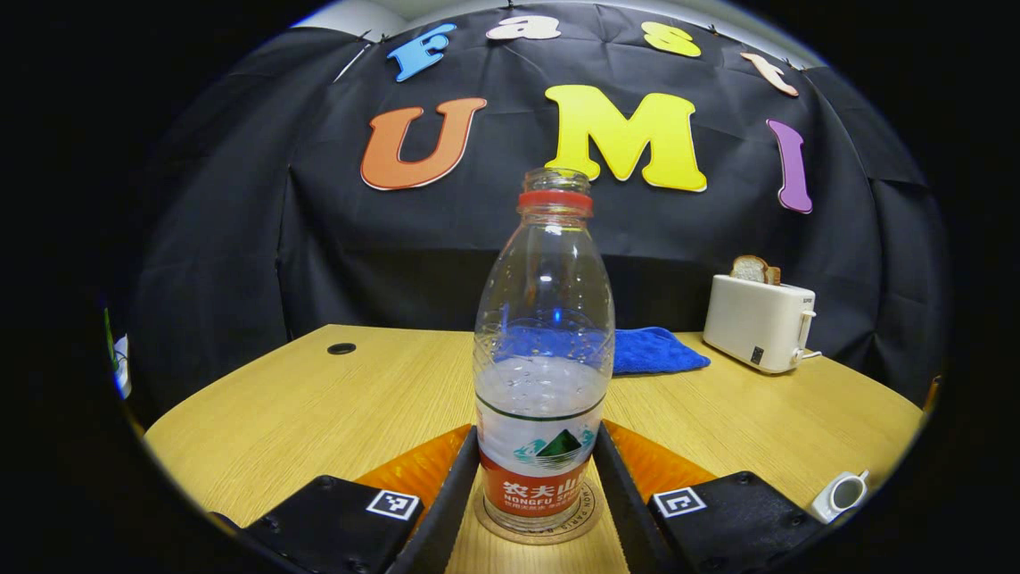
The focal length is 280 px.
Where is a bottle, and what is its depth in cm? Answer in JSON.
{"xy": [544, 321], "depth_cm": 9.6}
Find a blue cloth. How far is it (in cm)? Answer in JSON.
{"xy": [651, 353], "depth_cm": 38.6}
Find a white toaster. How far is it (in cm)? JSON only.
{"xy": [758, 321], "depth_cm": 33.9}
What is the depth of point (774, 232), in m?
0.477
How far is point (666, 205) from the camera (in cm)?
46.3
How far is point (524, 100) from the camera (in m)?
0.426
